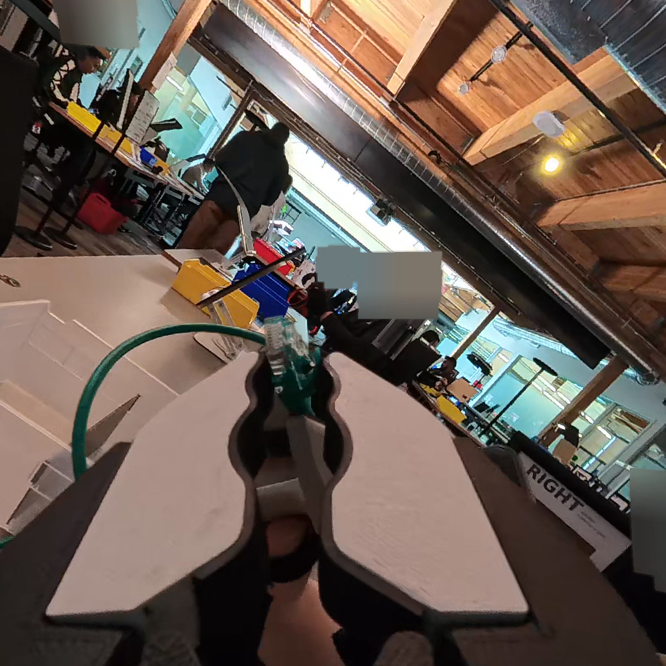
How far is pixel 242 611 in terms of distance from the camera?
0.222 ft

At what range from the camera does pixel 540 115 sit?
410.2 cm

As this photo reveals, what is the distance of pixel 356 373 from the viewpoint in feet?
0.379

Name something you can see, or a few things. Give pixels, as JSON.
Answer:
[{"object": "green ethernet cord", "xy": [87, 400]}]

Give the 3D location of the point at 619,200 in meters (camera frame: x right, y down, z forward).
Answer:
(2.744, -1.228, 4.988)

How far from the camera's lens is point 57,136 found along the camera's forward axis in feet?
13.557

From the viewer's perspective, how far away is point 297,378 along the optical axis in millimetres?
132

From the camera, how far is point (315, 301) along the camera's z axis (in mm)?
2314

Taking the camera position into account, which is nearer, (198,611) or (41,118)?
(198,611)

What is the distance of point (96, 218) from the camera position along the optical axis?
14.122 feet

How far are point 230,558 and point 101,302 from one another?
3.499 ft

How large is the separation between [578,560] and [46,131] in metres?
5.104

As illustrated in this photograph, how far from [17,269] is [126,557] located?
38.67 inches

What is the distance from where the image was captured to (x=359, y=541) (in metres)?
0.070

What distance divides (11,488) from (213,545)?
35.9 centimetres

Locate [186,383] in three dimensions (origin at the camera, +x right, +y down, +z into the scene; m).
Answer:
(-0.309, 0.110, 0.942)
